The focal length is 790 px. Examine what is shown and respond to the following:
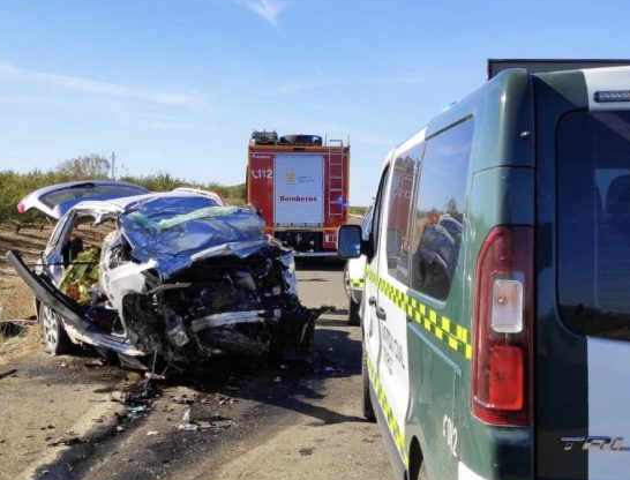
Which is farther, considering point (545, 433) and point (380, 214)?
point (380, 214)

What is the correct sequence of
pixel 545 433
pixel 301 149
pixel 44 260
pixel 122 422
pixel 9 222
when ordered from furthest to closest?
pixel 9 222, pixel 301 149, pixel 44 260, pixel 122 422, pixel 545 433

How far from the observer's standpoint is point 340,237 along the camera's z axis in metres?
5.90

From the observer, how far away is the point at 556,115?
2423 mm

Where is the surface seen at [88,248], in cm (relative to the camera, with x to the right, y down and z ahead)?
(-307, 11, 1069)

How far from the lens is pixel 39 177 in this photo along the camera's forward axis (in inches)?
1529

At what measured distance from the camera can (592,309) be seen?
2378 mm

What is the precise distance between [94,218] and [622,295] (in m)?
7.58

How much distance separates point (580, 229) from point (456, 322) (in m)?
0.57

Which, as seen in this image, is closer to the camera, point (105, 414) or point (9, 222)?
point (105, 414)

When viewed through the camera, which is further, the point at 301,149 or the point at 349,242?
the point at 301,149

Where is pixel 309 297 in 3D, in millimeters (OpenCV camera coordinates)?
(-93, 1031, 14342)

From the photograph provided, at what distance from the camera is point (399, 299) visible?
4130 millimetres

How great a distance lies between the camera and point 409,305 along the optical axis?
379 centimetres

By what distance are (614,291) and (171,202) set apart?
21.8 ft

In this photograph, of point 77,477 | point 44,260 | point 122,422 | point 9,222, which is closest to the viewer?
point 77,477

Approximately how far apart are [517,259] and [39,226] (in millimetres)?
32560

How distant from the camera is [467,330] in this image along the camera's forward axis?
257cm

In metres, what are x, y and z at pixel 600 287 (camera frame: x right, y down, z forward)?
(0.86, 0.14, 2.39)

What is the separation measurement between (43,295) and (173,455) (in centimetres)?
327

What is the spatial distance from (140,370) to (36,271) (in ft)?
7.39

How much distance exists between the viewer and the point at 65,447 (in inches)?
235

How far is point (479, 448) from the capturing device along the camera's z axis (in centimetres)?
246
